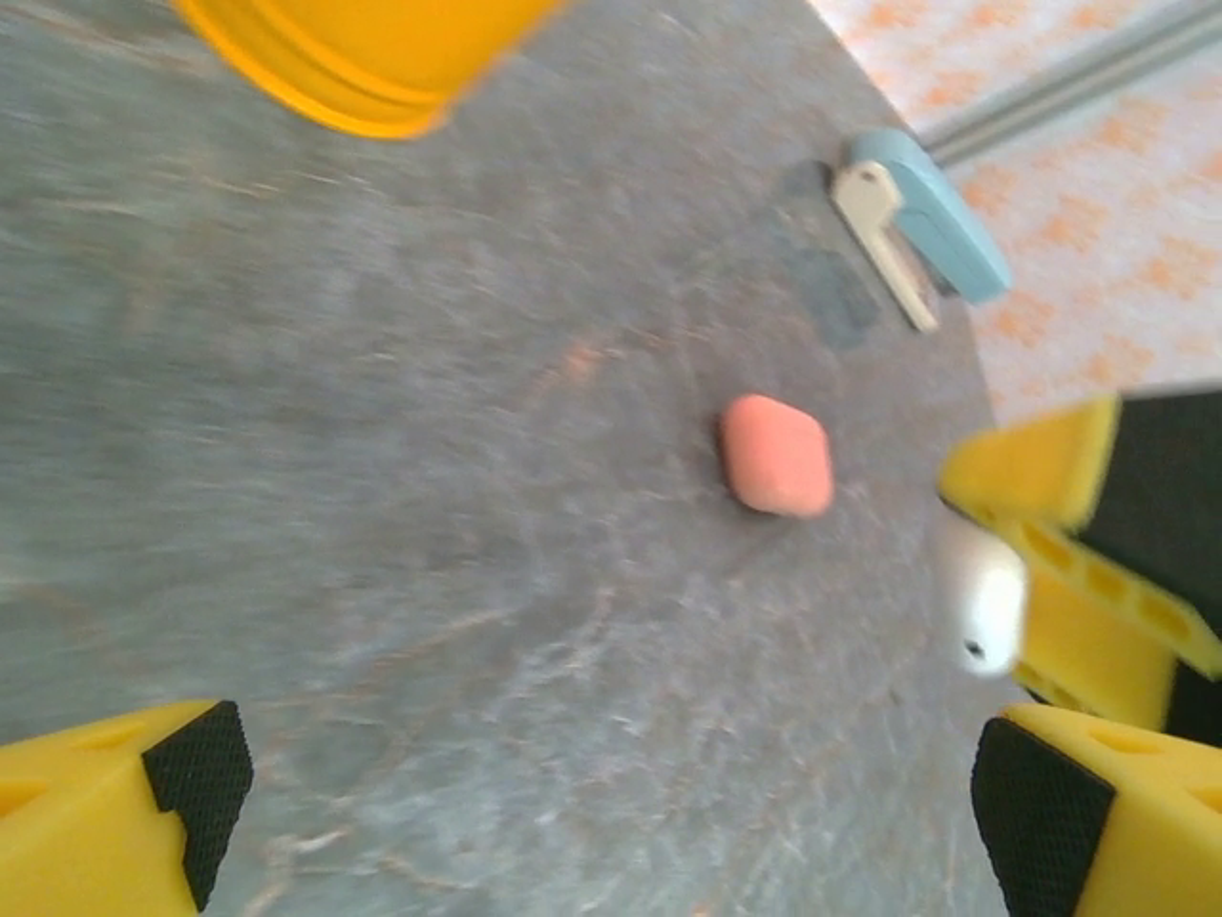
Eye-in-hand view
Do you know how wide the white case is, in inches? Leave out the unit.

0.8

